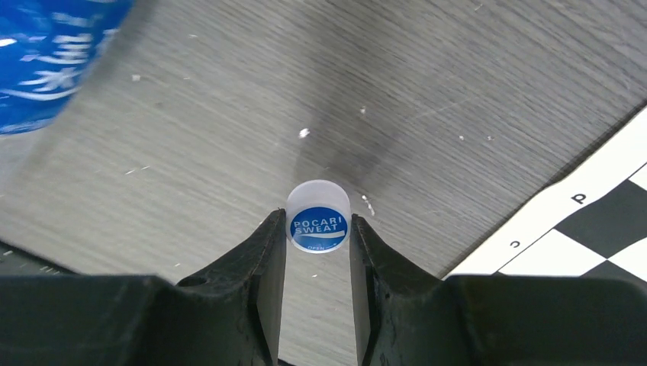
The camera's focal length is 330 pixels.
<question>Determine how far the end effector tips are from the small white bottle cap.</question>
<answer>The distance separating the small white bottle cap from the fingertips is 1.7 cm.</answer>
